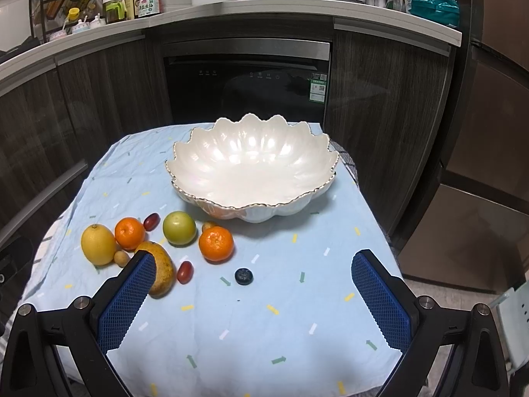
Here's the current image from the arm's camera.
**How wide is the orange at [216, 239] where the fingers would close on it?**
4.4 centimetres.

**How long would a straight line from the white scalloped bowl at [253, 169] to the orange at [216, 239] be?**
19.3 centimetres.

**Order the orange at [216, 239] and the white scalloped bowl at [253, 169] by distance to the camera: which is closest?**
The orange.

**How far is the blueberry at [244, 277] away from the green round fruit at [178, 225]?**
11.1 centimetres.

